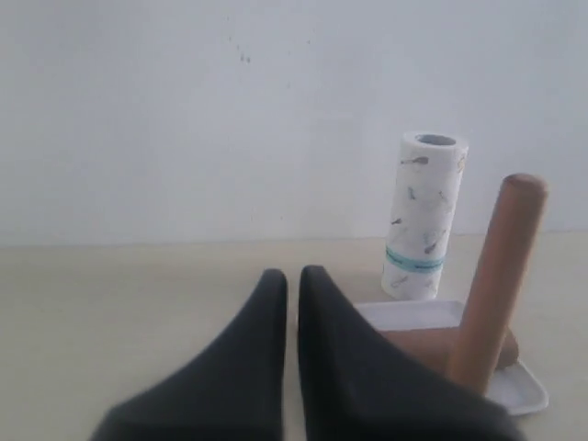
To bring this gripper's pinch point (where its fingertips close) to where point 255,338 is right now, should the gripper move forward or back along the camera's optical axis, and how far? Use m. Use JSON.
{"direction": "back", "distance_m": 0.040}

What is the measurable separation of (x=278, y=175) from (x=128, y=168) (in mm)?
237

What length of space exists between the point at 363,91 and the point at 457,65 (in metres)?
0.155

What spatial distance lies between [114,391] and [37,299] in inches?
8.54

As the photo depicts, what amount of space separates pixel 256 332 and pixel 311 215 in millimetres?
713

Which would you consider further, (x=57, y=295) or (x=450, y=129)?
(x=450, y=129)

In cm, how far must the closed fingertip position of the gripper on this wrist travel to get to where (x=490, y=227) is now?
19.0

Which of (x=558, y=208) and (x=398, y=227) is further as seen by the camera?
(x=558, y=208)

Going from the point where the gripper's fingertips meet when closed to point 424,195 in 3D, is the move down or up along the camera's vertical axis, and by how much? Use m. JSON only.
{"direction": "up", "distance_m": 0.038}

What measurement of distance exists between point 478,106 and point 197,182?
0.480m

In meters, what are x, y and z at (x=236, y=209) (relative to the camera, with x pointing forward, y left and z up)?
(0.765, 0.094, -0.017)

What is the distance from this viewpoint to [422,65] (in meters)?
0.712

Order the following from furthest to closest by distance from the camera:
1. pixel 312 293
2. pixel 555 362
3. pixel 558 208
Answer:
1. pixel 558 208
2. pixel 555 362
3. pixel 312 293

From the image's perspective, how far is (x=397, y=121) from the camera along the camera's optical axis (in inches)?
29.35

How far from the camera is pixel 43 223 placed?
719 mm

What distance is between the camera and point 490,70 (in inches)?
28.94

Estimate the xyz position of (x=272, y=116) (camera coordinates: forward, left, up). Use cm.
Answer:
(70.6, 3.1, 13.1)

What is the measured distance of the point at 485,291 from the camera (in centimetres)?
27.5

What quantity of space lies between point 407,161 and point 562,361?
1.039 feet

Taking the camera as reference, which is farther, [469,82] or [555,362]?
[469,82]

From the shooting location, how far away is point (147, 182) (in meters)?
0.718

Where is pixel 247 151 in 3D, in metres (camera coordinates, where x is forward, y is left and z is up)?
(0.723, 0.071, 0.078)

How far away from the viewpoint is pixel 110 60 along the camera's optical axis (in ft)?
2.080

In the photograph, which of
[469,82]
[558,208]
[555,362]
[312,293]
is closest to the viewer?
[312,293]

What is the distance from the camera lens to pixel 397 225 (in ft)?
2.055

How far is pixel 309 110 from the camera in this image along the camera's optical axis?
0.712 meters

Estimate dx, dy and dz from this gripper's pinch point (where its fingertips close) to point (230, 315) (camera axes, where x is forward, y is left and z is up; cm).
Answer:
(49.3, 8.6, -12.5)
